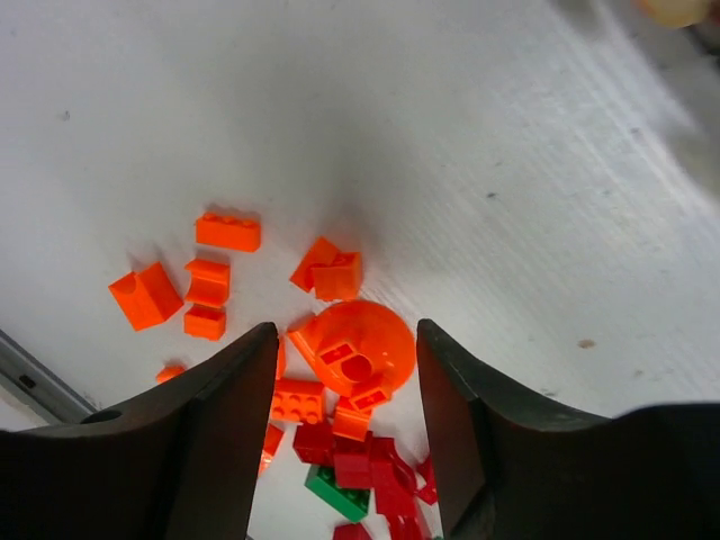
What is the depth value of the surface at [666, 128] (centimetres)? 13.9 centimetres.
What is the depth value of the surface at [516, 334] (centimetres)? 17.5 centimetres.
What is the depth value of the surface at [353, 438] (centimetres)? 19.4 centimetres.
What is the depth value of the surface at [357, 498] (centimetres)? 20.5 centimetres.
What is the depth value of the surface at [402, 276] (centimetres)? 17.3 centimetres.
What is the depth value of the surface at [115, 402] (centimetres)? 22.3 centimetres.
